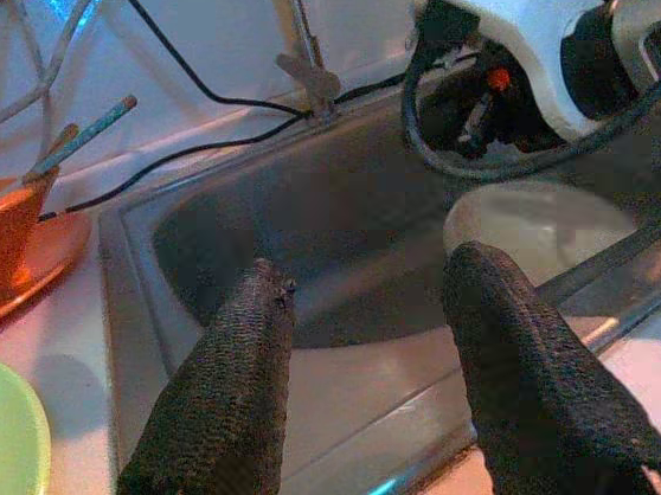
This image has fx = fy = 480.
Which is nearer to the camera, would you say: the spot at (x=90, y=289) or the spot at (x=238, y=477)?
spot at (x=238, y=477)
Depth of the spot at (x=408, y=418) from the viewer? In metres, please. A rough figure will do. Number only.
0.13
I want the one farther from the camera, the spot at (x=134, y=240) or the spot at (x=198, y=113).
spot at (x=198, y=113)
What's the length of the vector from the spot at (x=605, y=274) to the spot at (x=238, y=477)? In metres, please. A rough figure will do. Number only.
0.15
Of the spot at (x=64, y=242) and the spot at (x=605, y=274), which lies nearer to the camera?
spot at (x=605, y=274)
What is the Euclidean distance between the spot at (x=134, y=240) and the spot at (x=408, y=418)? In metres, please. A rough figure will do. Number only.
0.29
